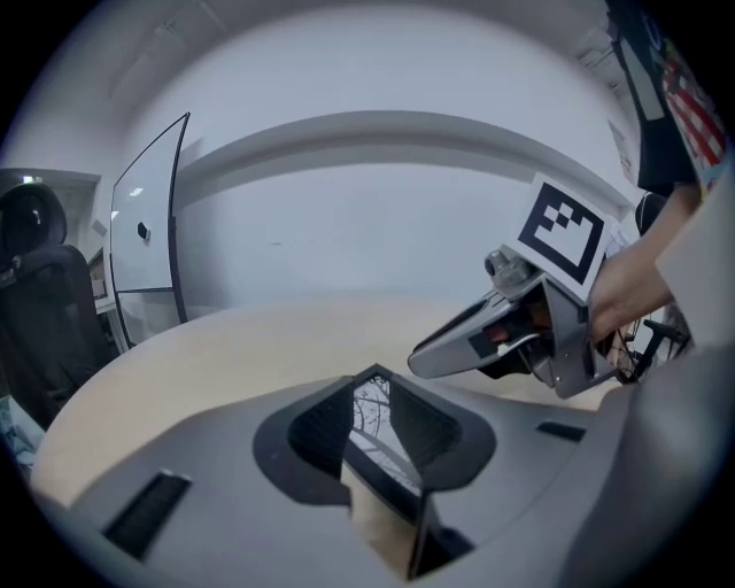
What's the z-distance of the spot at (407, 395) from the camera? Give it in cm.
Somewhere near 9.2 cm.
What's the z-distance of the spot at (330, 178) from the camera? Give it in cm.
Somewhere near 67.7 cm.
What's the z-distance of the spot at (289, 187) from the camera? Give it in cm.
Somewhere near 69.9 cm.
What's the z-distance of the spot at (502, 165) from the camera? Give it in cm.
Somewhere near 58.3 cm.
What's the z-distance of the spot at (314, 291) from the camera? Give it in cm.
Somewhere near 82.3 cm.
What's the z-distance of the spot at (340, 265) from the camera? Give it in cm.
Somewhere near 77.7 cm.
